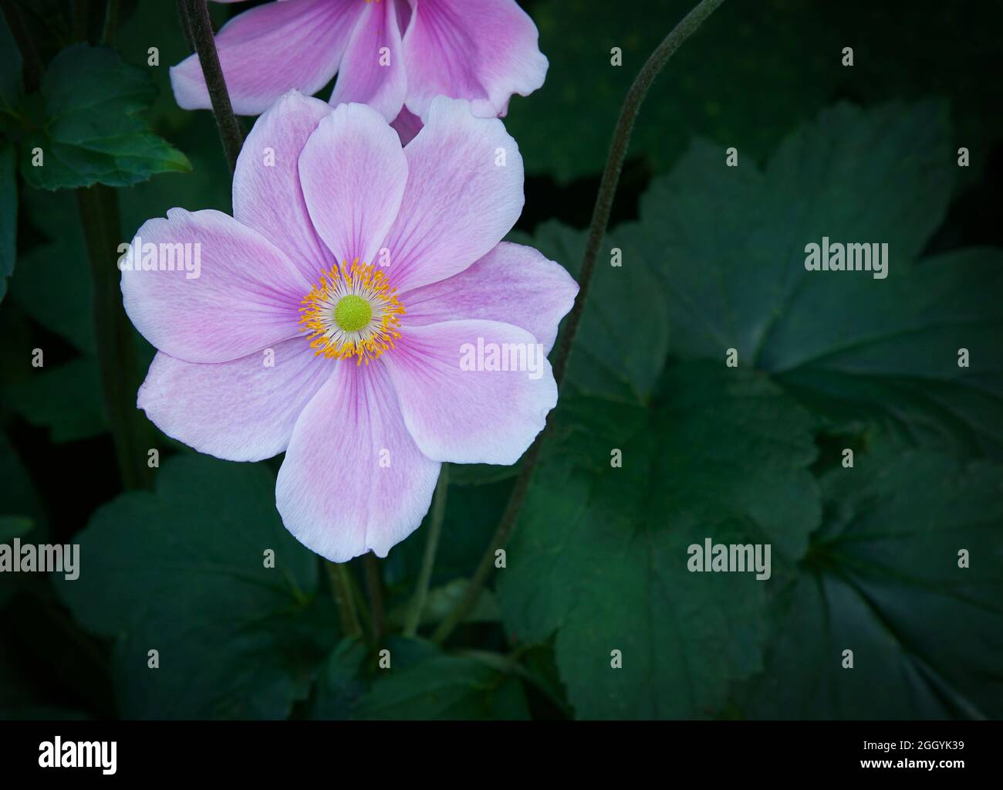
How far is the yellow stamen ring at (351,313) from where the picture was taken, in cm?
Maybe 23.6 centimeters.

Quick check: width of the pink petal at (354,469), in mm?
I'd say 25 millimeters.

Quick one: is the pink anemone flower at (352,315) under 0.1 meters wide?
yes

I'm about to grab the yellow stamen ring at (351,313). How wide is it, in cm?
It measures about 1.7 centimeters.

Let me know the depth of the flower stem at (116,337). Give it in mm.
Roughly 297 millimeters from the viewpoint.

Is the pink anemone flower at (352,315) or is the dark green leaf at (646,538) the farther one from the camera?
The dark green leaf lies farther out.

